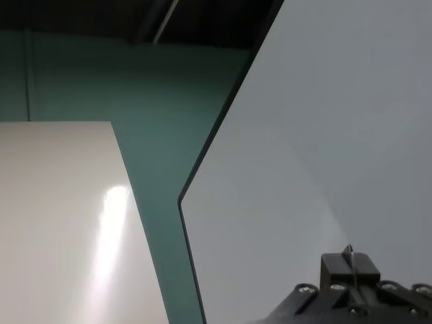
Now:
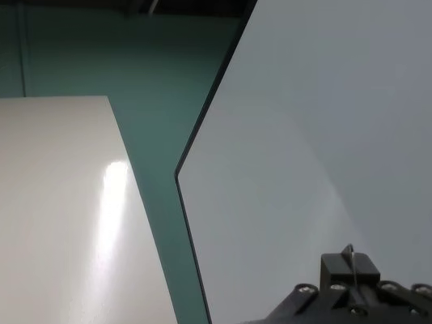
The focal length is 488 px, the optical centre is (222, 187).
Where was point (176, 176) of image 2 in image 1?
[179, 202]
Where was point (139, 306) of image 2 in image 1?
out of view
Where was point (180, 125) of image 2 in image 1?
[182, 152]
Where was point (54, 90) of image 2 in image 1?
[58, 115]
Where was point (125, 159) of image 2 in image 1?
[127, 185]
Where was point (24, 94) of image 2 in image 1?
[29, 118]
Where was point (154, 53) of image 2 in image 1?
[158, 80]
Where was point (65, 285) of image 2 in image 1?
[63, 309]
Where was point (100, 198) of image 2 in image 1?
[101, 222]
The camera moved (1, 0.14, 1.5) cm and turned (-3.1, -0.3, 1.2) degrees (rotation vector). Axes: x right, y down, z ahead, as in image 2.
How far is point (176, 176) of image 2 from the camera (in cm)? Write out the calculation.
Match in image 1: (179, 202)
Lens distortion: small
Without the rotation = (179, 202) rotated by (3.1, 0.3, -1.2) degrees = (182, 176)
Parallax in x = 182 − 176 = 6 px, too small to triangulate
Depth ≈ 104.8 cm
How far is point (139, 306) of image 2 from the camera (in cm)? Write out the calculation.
Match in image 1: out of view, so can't triangulate
Depth ≈ 140.1 cm
